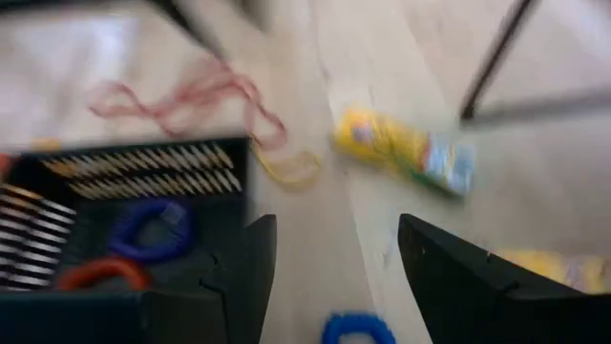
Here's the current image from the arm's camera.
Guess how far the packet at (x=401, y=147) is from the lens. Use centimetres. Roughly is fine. 20 centimetres
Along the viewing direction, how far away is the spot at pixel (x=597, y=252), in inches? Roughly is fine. 7 inches
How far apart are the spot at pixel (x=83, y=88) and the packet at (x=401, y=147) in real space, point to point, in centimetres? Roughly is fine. 30 centimetres
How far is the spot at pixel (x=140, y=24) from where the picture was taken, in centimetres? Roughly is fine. 35 centimetres
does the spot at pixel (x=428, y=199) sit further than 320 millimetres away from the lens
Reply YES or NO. NO
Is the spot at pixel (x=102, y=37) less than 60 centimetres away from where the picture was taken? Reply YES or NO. YES
